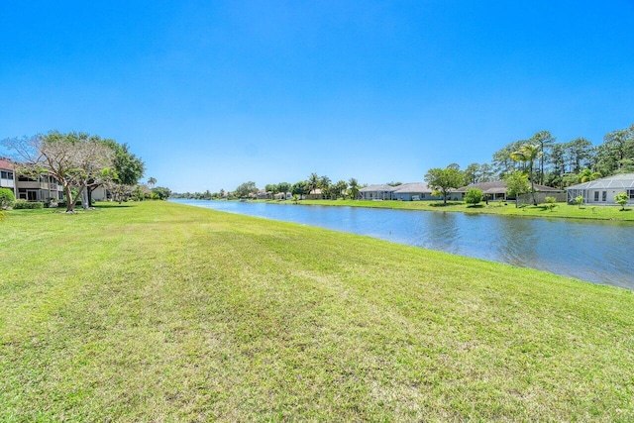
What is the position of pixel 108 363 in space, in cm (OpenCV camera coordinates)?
(-236, 172, 333)

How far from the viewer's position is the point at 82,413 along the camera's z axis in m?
2.62

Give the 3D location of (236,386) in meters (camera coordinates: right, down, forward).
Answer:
(-0.82, 1.79, 3.00)

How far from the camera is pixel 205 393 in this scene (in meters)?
2.90

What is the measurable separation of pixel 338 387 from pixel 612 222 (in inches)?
1401

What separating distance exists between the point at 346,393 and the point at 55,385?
2.91 meters

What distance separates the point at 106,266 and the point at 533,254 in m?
16.9

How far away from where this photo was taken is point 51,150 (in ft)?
79.4

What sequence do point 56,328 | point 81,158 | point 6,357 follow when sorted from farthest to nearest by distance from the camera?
point 81,158 → point 56,328 → point 6,357

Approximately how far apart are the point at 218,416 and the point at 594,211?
43.1 metres

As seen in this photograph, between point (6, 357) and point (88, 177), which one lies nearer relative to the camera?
point (6, 357)

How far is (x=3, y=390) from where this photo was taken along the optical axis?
2871mm

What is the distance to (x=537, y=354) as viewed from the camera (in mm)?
3688

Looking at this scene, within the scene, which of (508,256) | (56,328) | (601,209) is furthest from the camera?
(601,209)

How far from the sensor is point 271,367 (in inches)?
130

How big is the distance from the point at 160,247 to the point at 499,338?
31.5 feet

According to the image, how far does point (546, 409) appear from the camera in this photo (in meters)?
2.78

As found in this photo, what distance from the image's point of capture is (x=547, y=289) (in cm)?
648

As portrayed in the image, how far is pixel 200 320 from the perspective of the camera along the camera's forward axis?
173 inches

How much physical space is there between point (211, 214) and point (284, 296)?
25.7 metres

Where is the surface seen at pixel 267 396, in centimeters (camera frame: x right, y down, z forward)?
(-48, 181, 287)

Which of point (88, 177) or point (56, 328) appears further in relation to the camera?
point (88, 177)

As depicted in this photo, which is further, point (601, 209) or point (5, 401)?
point (601, 209)
